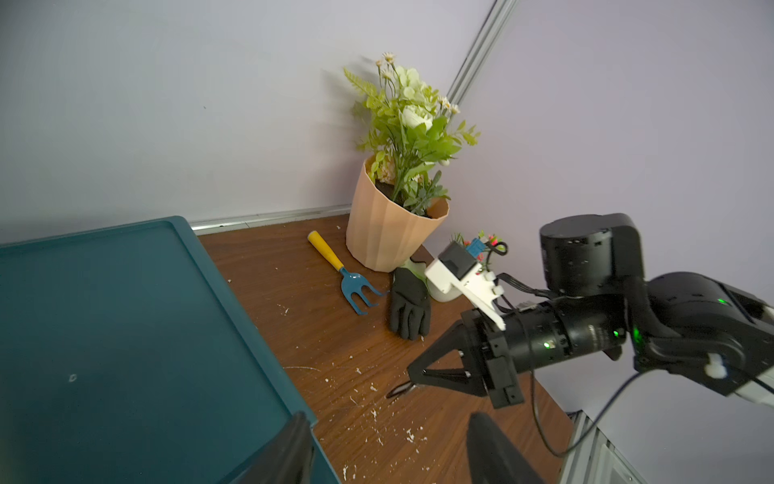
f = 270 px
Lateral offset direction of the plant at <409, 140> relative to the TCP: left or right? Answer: right
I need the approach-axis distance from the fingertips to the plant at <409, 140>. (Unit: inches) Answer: 16.4 inches
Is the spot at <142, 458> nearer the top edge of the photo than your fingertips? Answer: no
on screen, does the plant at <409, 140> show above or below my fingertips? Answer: above
